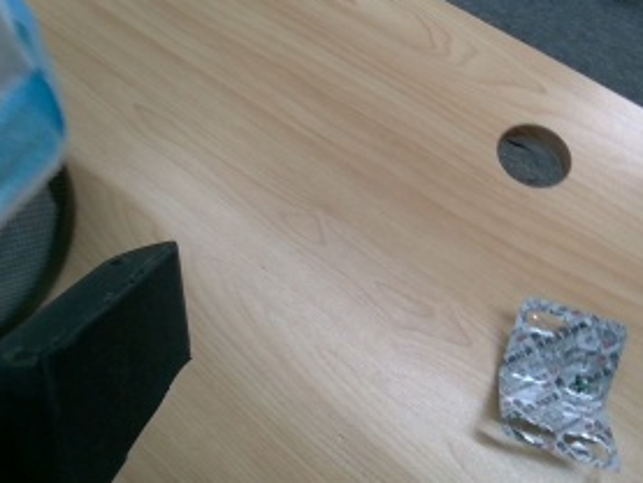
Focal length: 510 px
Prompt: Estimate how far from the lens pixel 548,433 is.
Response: 9.0 inches from the camera.

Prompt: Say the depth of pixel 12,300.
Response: About 10.5 inches from the camera.

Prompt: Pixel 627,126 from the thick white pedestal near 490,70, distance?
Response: I can't answer that: there isn't a thick white pedestal in the photo.

